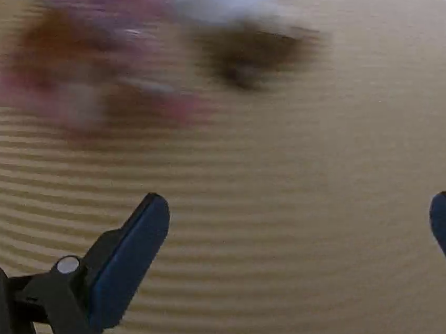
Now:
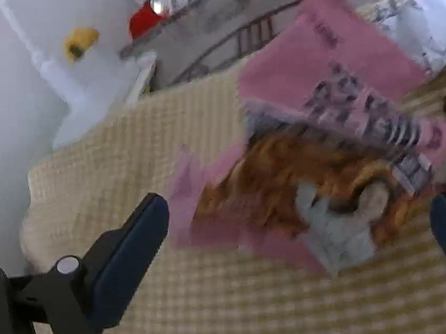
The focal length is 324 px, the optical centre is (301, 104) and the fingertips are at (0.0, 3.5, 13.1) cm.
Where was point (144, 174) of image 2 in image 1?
out of view
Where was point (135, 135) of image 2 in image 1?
[2, 10]
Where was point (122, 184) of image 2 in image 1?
out of view
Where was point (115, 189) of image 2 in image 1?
out of view
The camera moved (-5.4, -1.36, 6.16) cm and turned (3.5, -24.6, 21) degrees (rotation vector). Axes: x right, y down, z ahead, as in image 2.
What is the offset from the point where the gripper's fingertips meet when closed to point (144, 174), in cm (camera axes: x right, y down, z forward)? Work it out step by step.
In image 1: out of view, so can't triangulate
Depth: about 28.0 cm
Right of the camera: about -15.1 cm
Down from the camera: about 6.7 cm
From the fingertips = (right, down, depth) - fingertips = (-15.1, 6.7, 28.0) - (0.0, 3.5, 13.1) = (-15.1, 3.2, 14.9) cm
Between the fingers? no
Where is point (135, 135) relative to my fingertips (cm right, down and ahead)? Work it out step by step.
In image 1: (2, 10)
Lens distortion: too large to triangulate
Depth: about 30.5 cm
Right of the camera: about -17.3 cm
Down from the camera: about 3.3 cm
From the fingertips = (right, down, depth) - fingertips = (-17.3, 3.3, 30.5) - (0.0, 3.5, 13.1) = (-17.3, -0.2, 17.4) cm
Between the fingers? no
